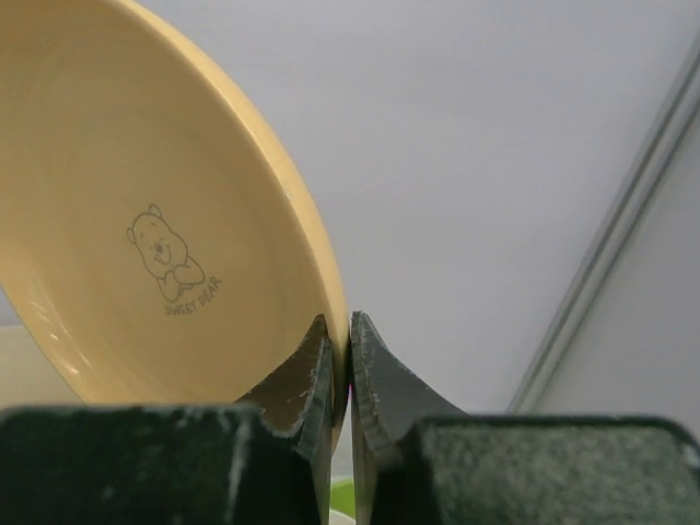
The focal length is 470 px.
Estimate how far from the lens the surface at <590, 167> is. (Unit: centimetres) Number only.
56.9

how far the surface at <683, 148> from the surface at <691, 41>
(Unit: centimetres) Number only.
11.5

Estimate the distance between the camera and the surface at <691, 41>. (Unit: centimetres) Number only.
51.6

